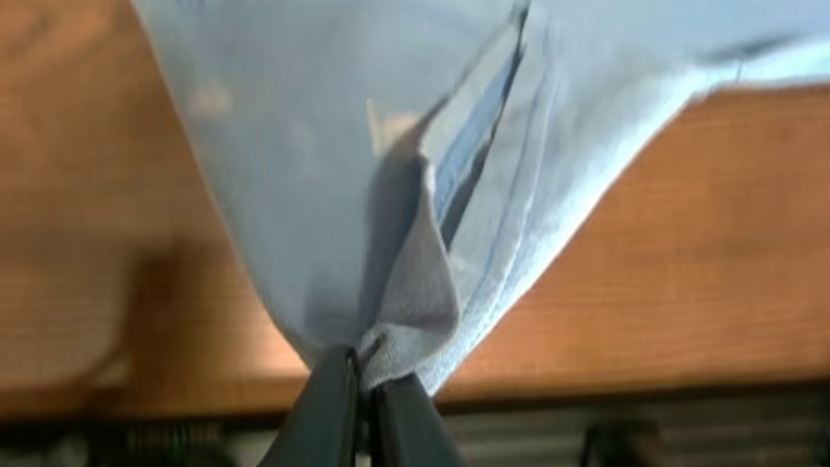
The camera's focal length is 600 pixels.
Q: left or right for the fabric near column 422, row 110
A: right
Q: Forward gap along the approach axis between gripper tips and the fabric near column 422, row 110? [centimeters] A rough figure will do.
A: 21 centimeters
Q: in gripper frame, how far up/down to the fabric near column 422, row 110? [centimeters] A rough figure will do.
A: down 3 centimeters
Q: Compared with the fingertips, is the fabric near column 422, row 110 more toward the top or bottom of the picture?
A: top
